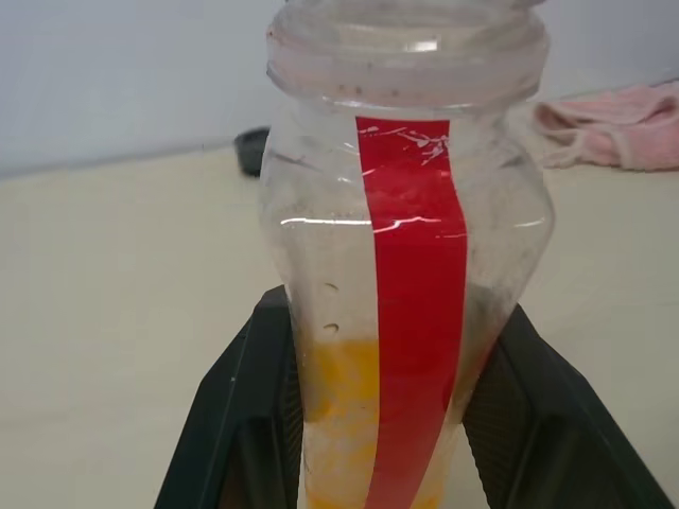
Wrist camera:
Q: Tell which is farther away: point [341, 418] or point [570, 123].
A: point [570, 123]
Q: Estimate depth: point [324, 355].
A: 2.6 inches
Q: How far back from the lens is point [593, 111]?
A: 17.5 inches
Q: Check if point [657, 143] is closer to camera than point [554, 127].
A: yep
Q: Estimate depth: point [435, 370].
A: 2.5 inches
